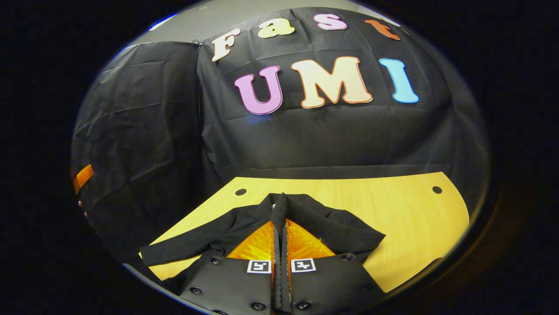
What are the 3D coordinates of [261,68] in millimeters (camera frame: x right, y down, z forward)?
(-86, -633, 589)

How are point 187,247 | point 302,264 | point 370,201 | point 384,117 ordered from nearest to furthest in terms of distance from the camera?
point 302,264 → point 187,247 → point 370,201 → point 384,117

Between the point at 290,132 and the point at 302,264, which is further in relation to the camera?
the point at 290,132

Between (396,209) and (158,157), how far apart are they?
3.599 feet

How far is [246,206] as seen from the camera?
0.489 m

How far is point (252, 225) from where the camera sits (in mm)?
389

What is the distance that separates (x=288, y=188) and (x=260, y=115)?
47.4 cm

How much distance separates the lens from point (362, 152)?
0.624 metres

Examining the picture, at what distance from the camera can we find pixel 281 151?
2.600ft

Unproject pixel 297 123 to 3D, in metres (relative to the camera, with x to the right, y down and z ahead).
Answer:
(0.103, -0.274, 0.687)

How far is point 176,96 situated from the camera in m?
0.622

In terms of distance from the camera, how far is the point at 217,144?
0.925m

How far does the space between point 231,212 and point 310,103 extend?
638 millimetres

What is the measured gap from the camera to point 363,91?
1.566 feet

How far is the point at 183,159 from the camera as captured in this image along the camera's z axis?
0.779m

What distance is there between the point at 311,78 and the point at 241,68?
1.373 ft

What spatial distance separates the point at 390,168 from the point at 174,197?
1.266m

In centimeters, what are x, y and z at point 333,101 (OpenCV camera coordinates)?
(26.5, -37.0, 56.5)

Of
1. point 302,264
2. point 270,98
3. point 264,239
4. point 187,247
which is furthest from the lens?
point 270,98

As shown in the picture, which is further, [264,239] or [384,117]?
[384,117]

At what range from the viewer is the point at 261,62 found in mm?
568

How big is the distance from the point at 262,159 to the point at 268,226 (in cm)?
75.1
